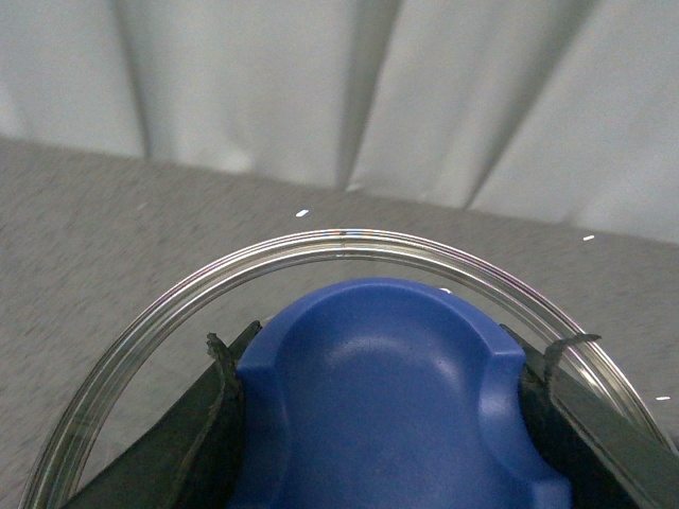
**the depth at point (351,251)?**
14.9 cm

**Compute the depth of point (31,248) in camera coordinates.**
31.2 cm

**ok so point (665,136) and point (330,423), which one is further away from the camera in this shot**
Point (665,136)

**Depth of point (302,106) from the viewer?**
34.7 cm

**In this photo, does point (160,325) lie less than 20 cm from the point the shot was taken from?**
Yes

